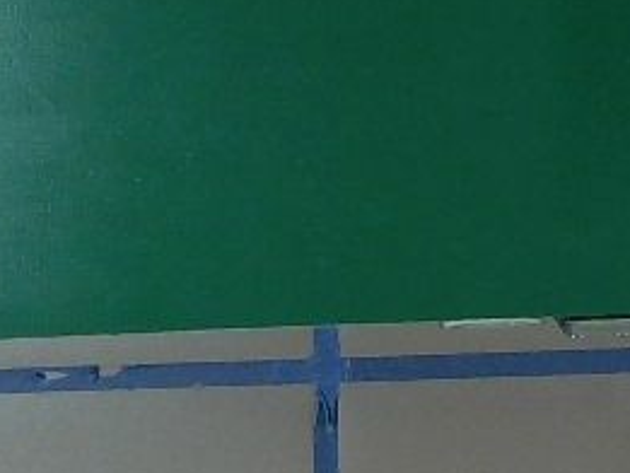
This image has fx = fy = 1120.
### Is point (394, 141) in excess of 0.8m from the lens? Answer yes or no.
No.

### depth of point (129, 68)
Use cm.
Estimated at 33.7cm.

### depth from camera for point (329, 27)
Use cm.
I'd say 33.6cm.

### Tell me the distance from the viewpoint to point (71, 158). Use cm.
Roughly 34.4cm.

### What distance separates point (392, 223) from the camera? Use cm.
Depth: 35.2cm.

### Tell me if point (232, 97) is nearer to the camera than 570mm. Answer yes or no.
Yes.

